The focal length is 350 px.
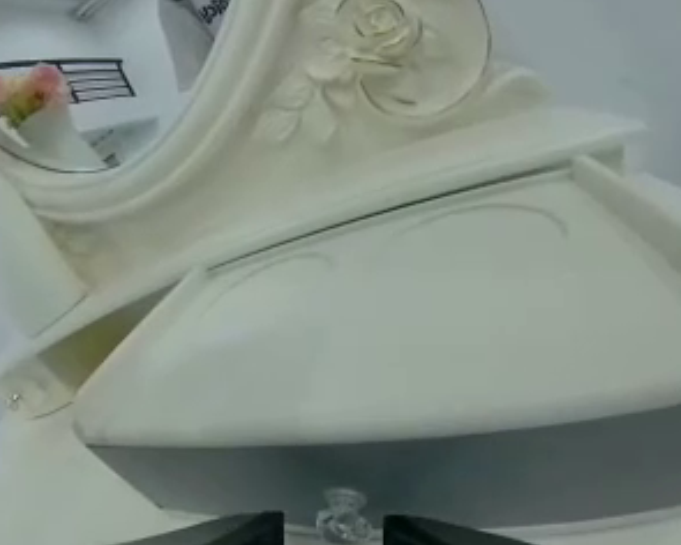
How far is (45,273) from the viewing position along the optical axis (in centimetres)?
31.6

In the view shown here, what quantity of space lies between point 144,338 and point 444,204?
17.8cm

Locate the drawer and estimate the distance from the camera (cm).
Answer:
(435, 446), 7.7 cm

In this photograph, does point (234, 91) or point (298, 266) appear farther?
point (234, 91)

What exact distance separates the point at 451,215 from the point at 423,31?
0.593 ft

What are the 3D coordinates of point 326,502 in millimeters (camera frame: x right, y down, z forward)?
(-5, 78, 102)

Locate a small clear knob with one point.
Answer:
(340,516)

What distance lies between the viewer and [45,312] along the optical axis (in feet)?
1.03

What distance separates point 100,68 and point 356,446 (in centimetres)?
754.7

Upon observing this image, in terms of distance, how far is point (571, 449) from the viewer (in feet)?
0.22

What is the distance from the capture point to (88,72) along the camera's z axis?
5021 mm

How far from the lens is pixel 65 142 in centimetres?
39.4

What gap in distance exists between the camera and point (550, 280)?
0.336 ft

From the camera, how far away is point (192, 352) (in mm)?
151

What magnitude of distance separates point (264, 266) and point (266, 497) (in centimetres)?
13.9

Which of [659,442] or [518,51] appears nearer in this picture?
[659,442]

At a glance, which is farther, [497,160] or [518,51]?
[518,51]

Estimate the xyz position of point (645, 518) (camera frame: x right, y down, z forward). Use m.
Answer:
(0.101, 0.073, 0.072)

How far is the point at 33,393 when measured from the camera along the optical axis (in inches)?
12.77
